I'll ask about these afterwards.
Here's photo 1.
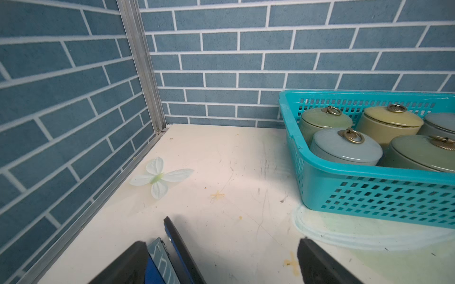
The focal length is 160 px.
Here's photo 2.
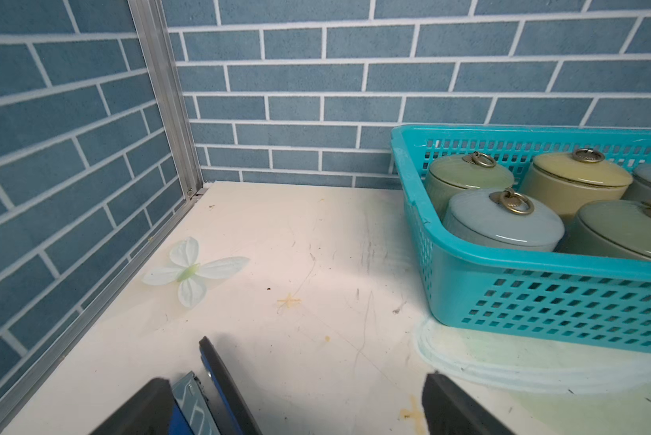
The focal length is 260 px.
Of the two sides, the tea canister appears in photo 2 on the right.
